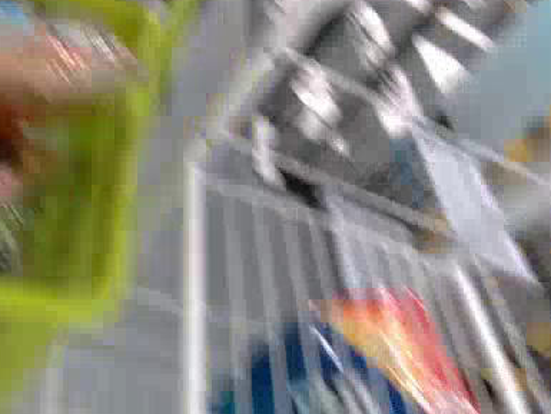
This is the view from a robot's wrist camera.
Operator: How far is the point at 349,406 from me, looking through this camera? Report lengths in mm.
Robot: About 384 millimeters.
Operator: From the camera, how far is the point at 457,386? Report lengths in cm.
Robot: About 40.2 centimeters.
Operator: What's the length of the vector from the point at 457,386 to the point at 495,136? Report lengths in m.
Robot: About 1.844 meters.
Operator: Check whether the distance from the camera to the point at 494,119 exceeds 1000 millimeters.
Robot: Yes.
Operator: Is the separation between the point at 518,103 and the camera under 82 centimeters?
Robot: No.
